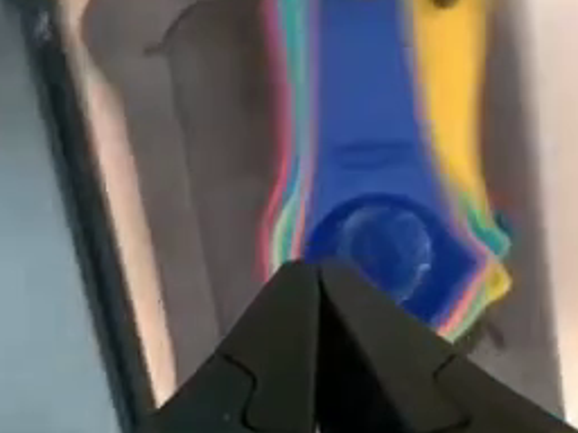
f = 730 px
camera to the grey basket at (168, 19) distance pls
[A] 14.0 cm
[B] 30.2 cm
B
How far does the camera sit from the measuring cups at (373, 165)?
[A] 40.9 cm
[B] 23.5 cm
B
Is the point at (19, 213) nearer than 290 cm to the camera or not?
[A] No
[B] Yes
B
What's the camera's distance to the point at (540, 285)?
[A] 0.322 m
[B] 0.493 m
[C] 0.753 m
A
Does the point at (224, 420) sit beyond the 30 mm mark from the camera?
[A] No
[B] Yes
B
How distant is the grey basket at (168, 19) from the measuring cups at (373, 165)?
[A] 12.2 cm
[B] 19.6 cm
A
